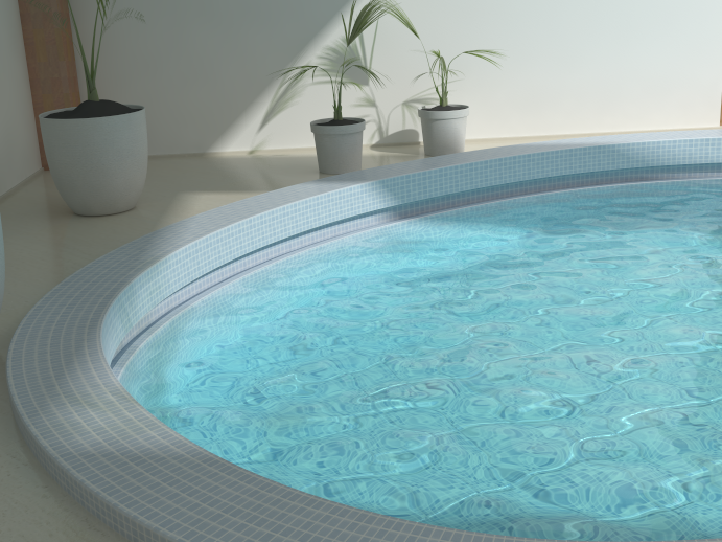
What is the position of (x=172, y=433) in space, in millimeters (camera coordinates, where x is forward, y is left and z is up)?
(2873, 580, -501)

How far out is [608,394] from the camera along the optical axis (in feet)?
12.3

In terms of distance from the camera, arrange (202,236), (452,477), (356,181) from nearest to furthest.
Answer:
(452,477)
(202,236)
(356,181)

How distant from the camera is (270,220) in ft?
18.3

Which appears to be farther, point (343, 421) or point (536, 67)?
point (536, 67)

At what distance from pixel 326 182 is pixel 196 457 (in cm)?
370

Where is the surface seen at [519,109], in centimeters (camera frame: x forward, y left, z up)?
(784, -135, 137)

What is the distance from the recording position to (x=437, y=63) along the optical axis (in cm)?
769

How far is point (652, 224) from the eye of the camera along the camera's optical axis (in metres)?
6.13

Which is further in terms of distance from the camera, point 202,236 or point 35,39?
point 35,39

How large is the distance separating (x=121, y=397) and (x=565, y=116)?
18.5 feet

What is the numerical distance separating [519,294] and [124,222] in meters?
2.49

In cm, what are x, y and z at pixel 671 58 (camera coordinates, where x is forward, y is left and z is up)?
(776, -262, 179)

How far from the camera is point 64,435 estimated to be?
289 centimetres

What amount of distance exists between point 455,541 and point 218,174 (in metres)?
5.16

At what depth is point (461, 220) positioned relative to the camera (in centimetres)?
645

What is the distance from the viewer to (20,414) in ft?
10.0

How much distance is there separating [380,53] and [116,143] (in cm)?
274

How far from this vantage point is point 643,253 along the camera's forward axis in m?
5.53

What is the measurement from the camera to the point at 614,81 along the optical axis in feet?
25.6

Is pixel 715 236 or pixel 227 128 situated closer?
pixel 715 236

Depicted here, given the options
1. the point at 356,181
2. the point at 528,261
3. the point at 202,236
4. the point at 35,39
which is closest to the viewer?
the point at 202,236

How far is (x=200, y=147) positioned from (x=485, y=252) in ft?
10.3
